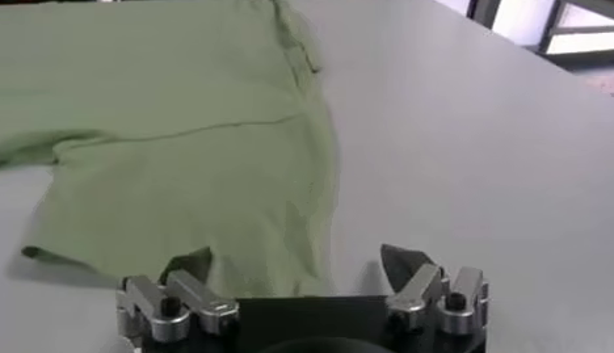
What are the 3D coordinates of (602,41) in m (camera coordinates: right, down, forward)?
(1.689, -0.774, 2.526)

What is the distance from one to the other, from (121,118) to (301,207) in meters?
0.173

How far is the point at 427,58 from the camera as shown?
0.480m

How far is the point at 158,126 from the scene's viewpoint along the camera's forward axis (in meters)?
0.336

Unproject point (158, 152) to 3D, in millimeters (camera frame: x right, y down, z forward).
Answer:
(-108, -17, 309)

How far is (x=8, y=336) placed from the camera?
0.637 ft

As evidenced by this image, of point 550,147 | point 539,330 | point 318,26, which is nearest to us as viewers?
point 539,330

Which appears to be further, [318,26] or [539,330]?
[318,26]

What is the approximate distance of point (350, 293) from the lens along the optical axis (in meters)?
0.230

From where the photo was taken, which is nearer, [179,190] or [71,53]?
[179,190]

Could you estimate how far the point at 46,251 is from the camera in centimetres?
22.8

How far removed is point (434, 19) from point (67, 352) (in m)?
0.563

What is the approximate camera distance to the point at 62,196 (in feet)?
0.845

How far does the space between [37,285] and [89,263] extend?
0.088 feet

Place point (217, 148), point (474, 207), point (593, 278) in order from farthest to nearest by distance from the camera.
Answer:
point (217, 148), point (474, 207), point (593, 278)

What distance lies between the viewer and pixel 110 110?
34.9 centimetres

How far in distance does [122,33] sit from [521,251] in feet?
1.467

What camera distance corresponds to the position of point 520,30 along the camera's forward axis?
91.09 inches

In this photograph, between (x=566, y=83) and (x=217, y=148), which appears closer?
(x=217, y=148)

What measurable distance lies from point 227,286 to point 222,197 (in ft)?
0.221

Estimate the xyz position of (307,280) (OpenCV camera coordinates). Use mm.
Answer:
(0, 54, 230)

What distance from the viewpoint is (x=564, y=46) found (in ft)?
8.046

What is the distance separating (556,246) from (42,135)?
0.352 meters
